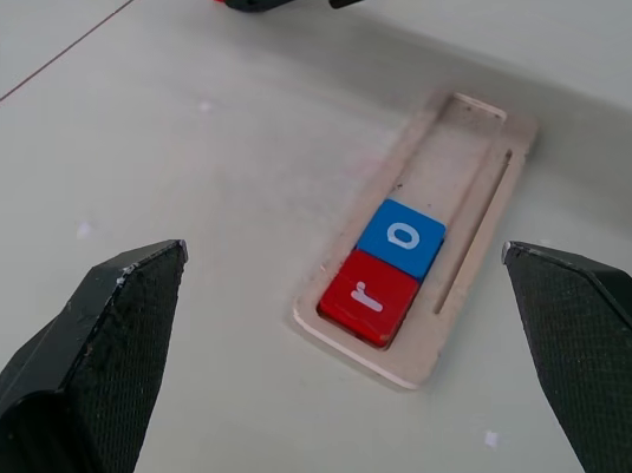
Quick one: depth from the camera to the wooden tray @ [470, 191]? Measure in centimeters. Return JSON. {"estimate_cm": 23}
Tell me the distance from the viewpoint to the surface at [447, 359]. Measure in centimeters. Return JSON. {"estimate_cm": 19}
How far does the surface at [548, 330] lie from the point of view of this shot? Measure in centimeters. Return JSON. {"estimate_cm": 9}
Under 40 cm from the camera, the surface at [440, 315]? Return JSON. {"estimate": true}
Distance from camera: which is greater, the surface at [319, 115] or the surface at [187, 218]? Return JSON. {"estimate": "surface at [319, 115]"}
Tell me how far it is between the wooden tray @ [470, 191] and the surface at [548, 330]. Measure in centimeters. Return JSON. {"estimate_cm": 15}
